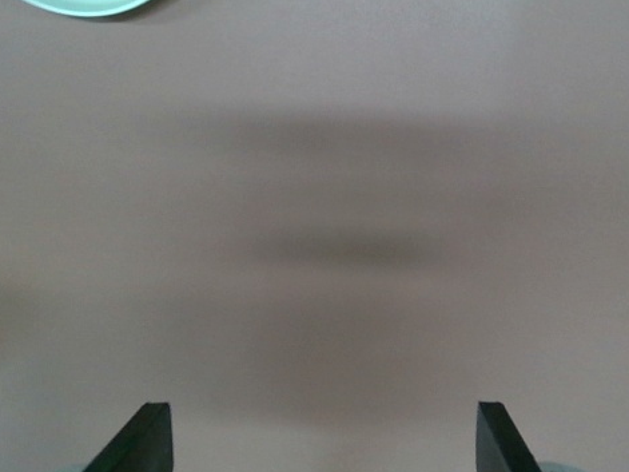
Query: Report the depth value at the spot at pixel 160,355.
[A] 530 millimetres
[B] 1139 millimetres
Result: A
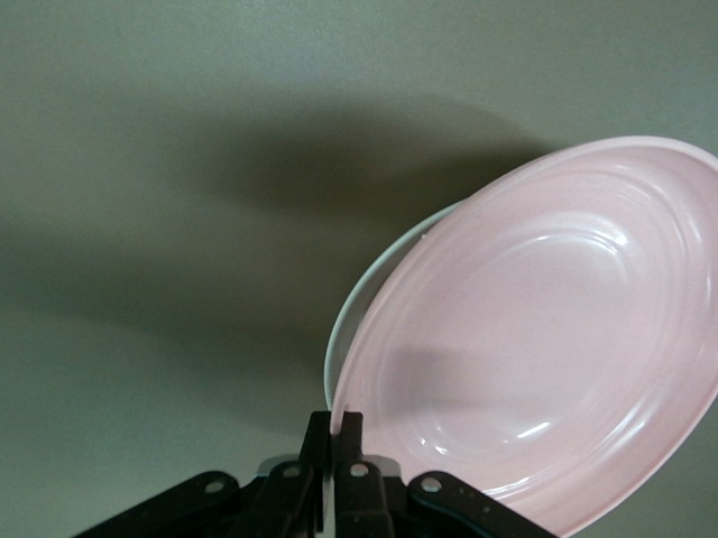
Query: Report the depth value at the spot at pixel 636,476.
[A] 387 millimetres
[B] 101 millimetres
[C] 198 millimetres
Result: C
